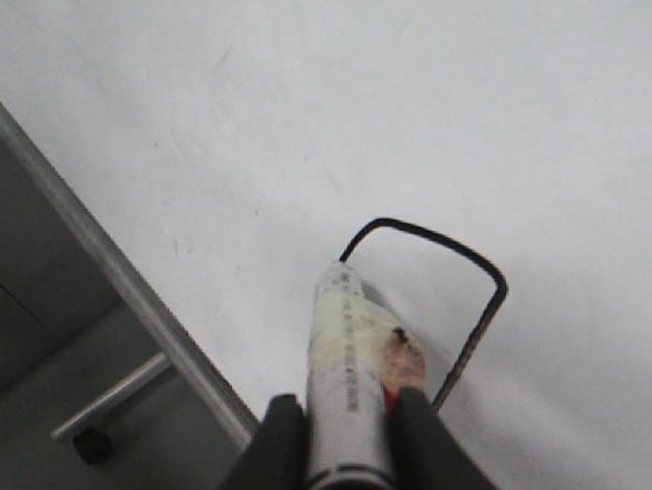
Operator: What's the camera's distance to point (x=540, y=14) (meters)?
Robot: 0.159 meters
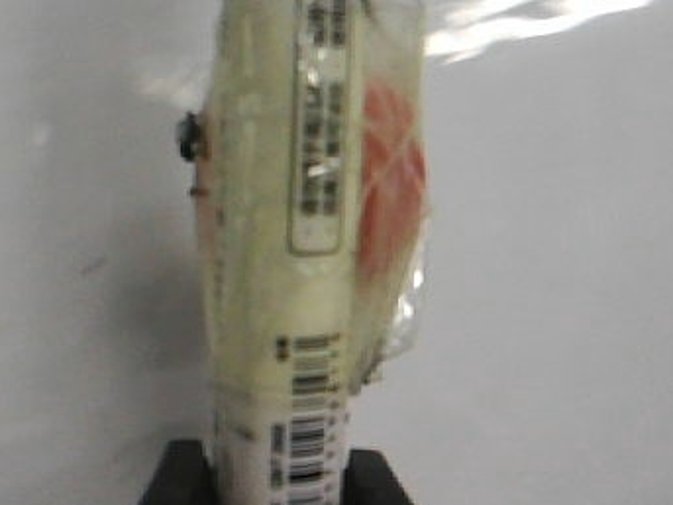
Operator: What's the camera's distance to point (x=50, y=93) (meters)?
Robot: 0.137 meters
